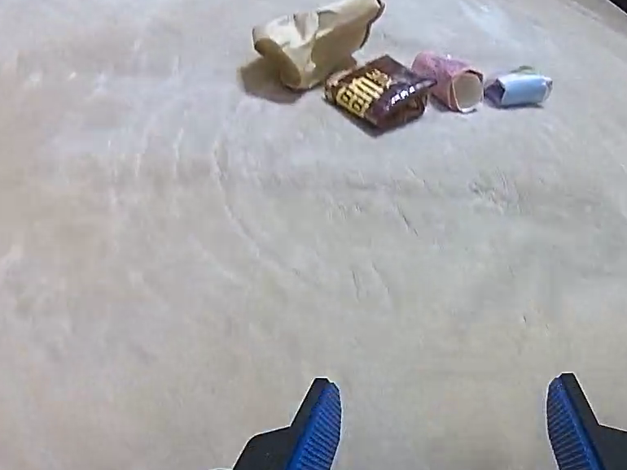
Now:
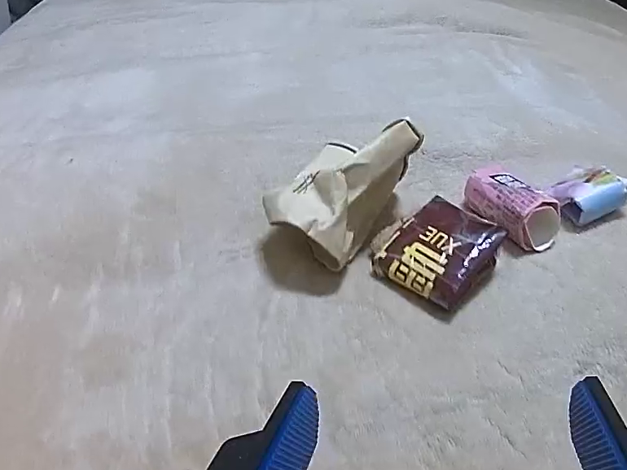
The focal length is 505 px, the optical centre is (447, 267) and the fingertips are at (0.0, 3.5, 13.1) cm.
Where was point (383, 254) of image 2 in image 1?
[335, 82]
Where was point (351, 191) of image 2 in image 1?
[320, 29]
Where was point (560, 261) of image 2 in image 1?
[478, 119]
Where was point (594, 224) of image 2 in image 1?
[513, 106]
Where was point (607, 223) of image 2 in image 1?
[525, 108]
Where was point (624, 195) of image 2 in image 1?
[544, 89]
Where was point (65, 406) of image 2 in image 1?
[60, 137]
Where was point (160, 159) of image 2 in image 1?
[175, 5]
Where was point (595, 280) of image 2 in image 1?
[504, 137]
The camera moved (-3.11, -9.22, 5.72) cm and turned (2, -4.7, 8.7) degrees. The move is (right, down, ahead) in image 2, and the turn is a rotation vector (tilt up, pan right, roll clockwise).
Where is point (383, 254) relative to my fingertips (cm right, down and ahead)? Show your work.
In image 1: (335, 82)
Lens distortion: too large to triangulate
Estimated depth ≈ 26.0 cm
Right of the camera = (x − centre x) × depth ÷ focal length = (383 − 447) × 26.0 ÷ 505 = -3.3 cm
Down from the camera = (y − centre y) × depth ÷ focal length = (254 − 267) × 26.0 ÷ 505 = -0.7 cm
Offset = (right, down, depth) − fingertips = (-3.3, -0.7, 26.0) − (0.0, 3.5, 13.1) = (-3.3, -4.2, 12.9) cm
Would the fingertips close on that exact spot? no
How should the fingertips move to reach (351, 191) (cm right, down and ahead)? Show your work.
In image 1: (320, 29)
Lens distortion: too large to triangulate
Estimated depth ≈ 24.4 cm
Right of the camera = (x − centre x) × depth ÷ focal length = (351 − 447) × 24.4 ÷ 505 = -4.6 cm
Down from the camera = (y − centre y) × depth ÷ focal length = (191 − 267) × 24.4 ÷ 505 = -3.7 cm
Offset = (right, down, depth) − fingertips = (-4.6, -3.7, 24.4) − (0.0, 3.5, 13.1) = (-4.6, -7.2, 11.3) cm
Would the fingertips close on that exact spot? no
